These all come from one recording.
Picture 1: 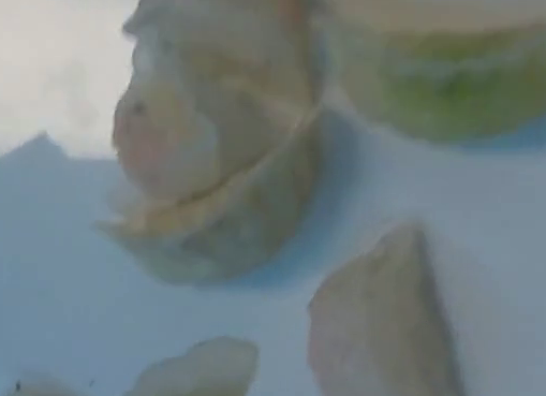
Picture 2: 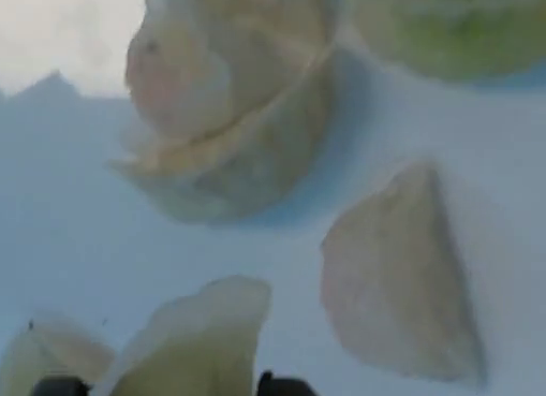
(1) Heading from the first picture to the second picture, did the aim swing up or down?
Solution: down
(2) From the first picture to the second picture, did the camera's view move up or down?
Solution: down
